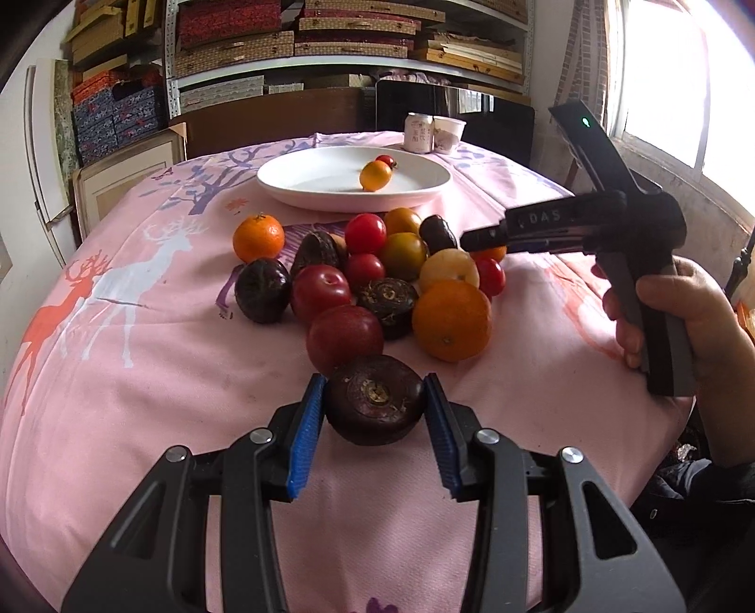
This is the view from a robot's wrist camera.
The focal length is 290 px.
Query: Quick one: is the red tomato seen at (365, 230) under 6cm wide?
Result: yes
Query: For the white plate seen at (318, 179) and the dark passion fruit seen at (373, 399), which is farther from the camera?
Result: the white plate
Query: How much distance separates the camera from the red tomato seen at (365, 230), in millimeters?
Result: 198mm
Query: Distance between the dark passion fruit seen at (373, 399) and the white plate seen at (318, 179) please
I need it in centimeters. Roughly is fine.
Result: 36cm
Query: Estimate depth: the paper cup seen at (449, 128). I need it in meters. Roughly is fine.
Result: 0.53m
